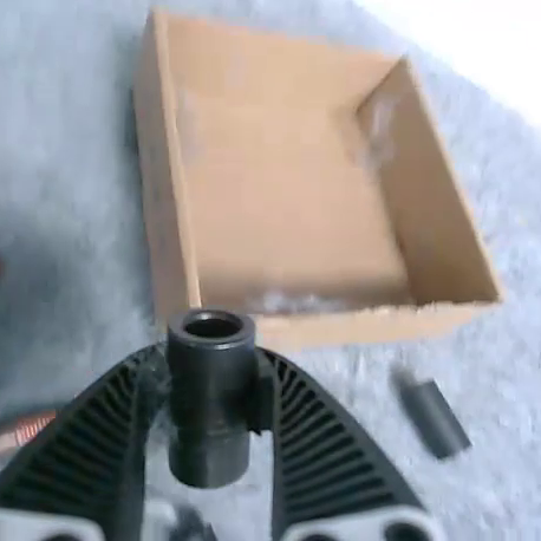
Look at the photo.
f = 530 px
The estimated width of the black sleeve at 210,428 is 2.2cm.
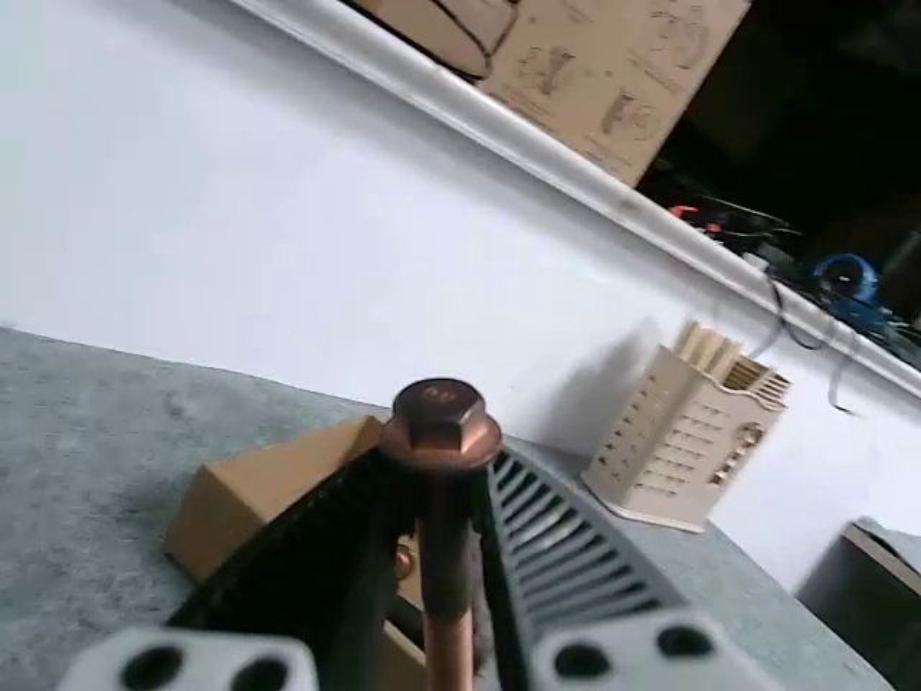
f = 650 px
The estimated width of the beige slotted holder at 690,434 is 13.5cm.
